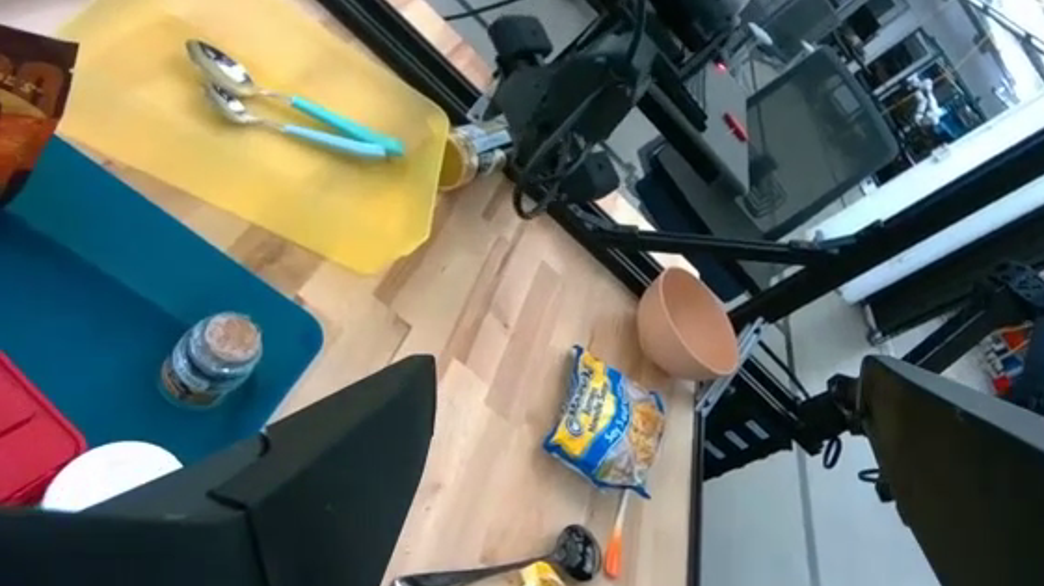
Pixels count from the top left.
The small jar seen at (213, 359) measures 4.1 cm across.
